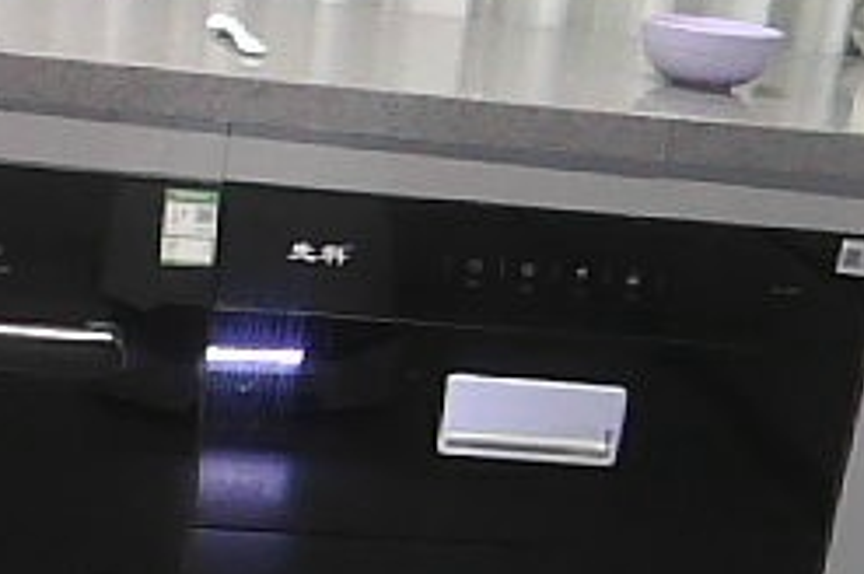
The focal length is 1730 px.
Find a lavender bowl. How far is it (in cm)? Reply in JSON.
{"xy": [711, 47], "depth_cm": 156.0}
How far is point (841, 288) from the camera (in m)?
1.500
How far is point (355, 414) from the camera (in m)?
1.492
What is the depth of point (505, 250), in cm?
145.7
